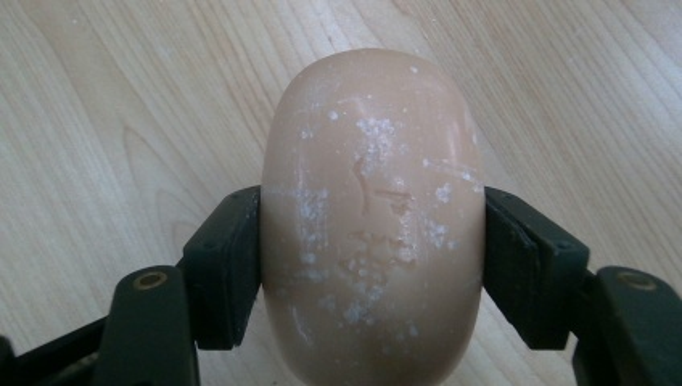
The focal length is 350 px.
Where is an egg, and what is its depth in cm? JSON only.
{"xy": [372, 201], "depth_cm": 7.5}
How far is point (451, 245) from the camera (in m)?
0.078
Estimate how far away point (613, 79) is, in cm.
14.9
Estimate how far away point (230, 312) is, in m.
0.071
